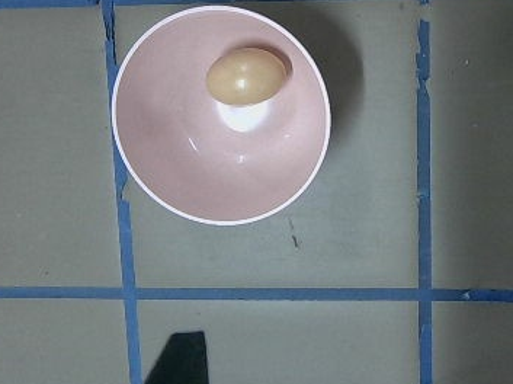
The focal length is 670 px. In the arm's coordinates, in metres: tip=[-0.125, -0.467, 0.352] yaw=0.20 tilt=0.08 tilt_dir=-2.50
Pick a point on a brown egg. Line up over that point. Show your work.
Brown egg: at (246, 76)
Going straight down, the gripper lands at: (406, 114)
Error right in the image ~ -0.115 m
Error up in the image ~ 0.033 m
Image right, in the arm's axes = (cos(yaw), sin(yaw)) = (cos(0.20), sin(0.20)) = (0.980, 0.199)
Image up, in the arm's axes = (-sin(yaw), cos(yaw)) = (-0.199, 0.980)
Move = error right * image right + error up * image up = -0.115 * (0.980, 0.199) + 0.033 * (-0.199, 0.980) = (-0.119, 0.009) m
New position = tip + move = (-0.125, -0.467) + (-0.119, 0.009) = (-0.244, -0.458) m
Length of the move = sqrt((-0.119)**2 + 0.009**2) = 0.119 m
Lined up already (within 0.02 m)? 0.119 >= 0.02, so no
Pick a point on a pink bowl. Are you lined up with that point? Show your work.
Pink bowl: at (221, 176)
Going straight down, the gripper lands at: (406, 114)
Error right in the image ~ -0.138 m
Error up in the image ~ -0.042 m
Image right, in the arm's axes = (cos(yaw), sin(yaw)) = (cos(0.20), sin(0.20)) = (0.980, 0.199)
Image up, in the arm's axes = (-sin(yaw), cos(yaw)) = (-0.199, 0.980)
Move = error right * image right + error up * image up = -0.138 * (0.980, 0.199) + (-0.042) * (-0.199, 0.980) = (-0.127, -0.069) m
New position = tip + move = (-0.125, -0.467) + (-0.127, -0.069) = (-0.252, -0.536) m
Length of the move = sqrt((-0.127)**2 + (-0.069)**2) = 0.145 m
Lined up (within 0.02 m)? 0.145 >= 0.02, so no
